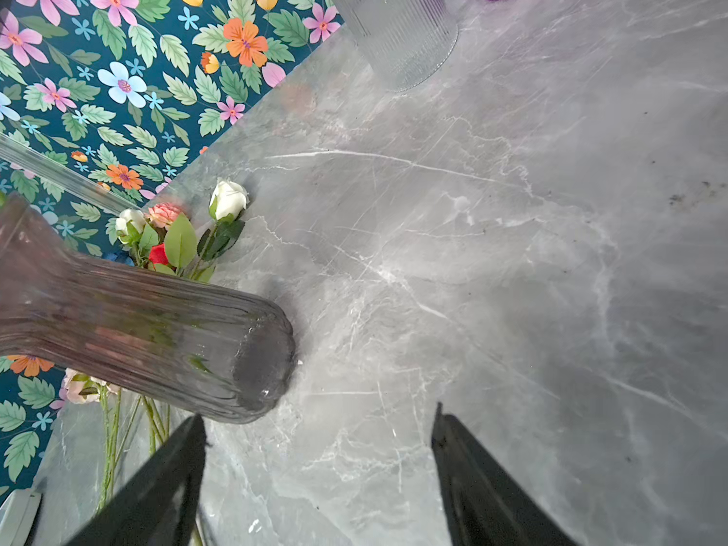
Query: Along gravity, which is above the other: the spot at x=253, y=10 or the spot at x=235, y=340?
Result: It's the spot at x=253, y=10.
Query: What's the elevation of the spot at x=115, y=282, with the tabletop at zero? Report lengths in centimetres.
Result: Its height is 14.8 cm.
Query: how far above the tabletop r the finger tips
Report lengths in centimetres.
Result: I'd estimate 12.6 cm.
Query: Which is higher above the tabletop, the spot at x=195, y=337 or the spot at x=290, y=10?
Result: It's the spot at x=195, y=337.
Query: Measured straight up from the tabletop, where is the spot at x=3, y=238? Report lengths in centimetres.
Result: Its height is 20.8 cm.
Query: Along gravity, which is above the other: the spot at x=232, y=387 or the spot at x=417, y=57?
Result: The spot at x=232, y=387 is higher.
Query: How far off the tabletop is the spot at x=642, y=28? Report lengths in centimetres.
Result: Its height is 0.0 cm.
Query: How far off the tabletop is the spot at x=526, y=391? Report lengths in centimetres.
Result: Its height is 0.0 cm.
